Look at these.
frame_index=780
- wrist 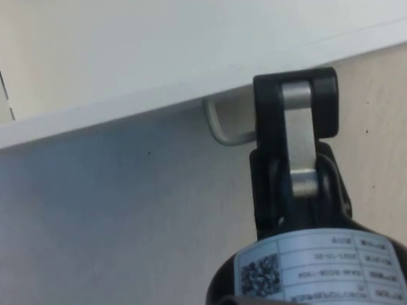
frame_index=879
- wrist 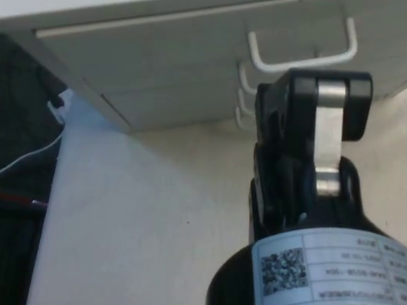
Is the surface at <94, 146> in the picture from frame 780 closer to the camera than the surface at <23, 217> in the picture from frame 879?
Yep
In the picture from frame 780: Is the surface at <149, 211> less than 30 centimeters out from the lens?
Nope
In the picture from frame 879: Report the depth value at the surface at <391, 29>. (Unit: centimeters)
35.6 centimeters
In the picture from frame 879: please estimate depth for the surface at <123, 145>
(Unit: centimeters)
60.2 centimeters
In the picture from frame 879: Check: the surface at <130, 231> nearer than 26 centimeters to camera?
Nope
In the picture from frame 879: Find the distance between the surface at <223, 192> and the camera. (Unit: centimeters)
58.5 centimeters
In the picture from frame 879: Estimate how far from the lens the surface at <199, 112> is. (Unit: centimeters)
54.7 centimeters
